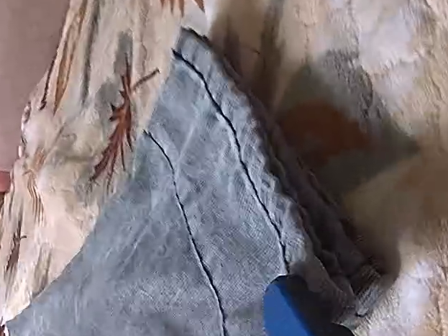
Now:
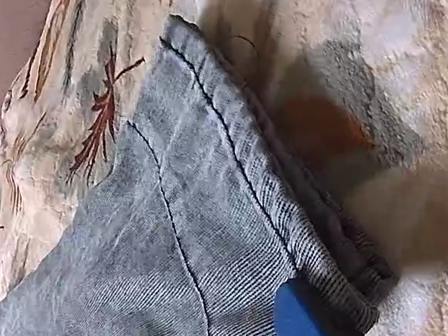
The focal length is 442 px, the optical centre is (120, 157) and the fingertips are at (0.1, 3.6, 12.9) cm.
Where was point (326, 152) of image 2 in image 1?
[328, 155]
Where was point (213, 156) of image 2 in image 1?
[223, 160]
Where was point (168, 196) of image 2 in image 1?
[183, 200]
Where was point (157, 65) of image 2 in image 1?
[170, 75]
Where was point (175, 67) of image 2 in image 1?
[187, 77]
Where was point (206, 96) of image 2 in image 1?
[215, 103]
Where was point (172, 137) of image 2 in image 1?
[185, 144]
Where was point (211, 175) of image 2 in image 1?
[223, 178]
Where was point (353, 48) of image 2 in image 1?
[352, 56]
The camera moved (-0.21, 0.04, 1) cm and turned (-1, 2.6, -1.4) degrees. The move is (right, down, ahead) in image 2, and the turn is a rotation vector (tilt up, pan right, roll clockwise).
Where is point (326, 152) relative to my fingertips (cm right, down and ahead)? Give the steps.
Same point in image 1: (328, 155)
Lens distortion: noticeable, but triangulation still works here
Without the rotation = (328, 155) rotated by (1, -2.6, 1.4) degrees = (304, 152)
Shift in x = 304 - 326 = -22 px
Pixels from centre = 304 - 120 = 184 px
Depth = (focal length · move right - pixels from centre · move ahead) / shift = (442 · (-0.21) - 184 · 1) / (-22) = (-92.82 - 184) / (-22) = -276.82 / (-22) = 12.6 cm
Right of the camera ≈ 6.4 cm
Down from the camera ≈ -0.2 cm
From the fingertips = (right, down, depth) - fingertips = (6.4, -0.2, 12.6) - (0.1, 3.6, 12.9) = (6.3, -3.8, -0.3) cm
Would the fingertips close on that exact spot? no
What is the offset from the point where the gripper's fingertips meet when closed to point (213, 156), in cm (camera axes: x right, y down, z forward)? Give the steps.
Same point in image 1: (223, 160)
Lens distortion: too large to triangulate
Estimated depth ≈ 17.3 cm
Right of the camera = (x - centre x) · depth / focal length = (213 - 120) · 17.3 / 442 = 3.6 cm
Down from the camera = (y - centre y) · depth / focal length = (156 - 157) · 17.3 / 442 = 0.0 cm
From the fingertips = (right, down, depth) - fingertips = (3.6, 0.0, 17.3) - (0.1, 3.6, 12.9) = (3.5, -3.6, 4.4) cm
Would the fingertips close on that exact spot? no
